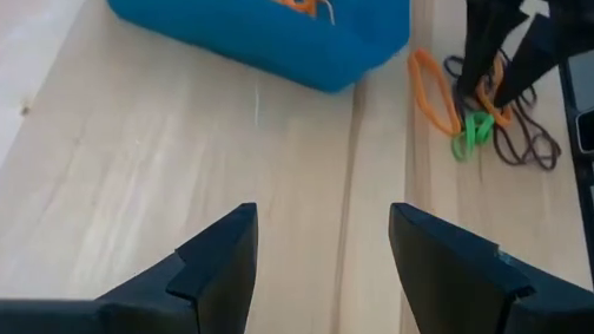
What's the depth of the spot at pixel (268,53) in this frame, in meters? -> About 0.240 m
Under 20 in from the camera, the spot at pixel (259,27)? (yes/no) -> Yes
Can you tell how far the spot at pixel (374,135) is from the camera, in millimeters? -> About 278 mm
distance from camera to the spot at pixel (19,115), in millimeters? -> About 195 mm
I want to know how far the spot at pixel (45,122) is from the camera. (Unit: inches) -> About 7.8 in
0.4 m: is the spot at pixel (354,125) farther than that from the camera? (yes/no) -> No
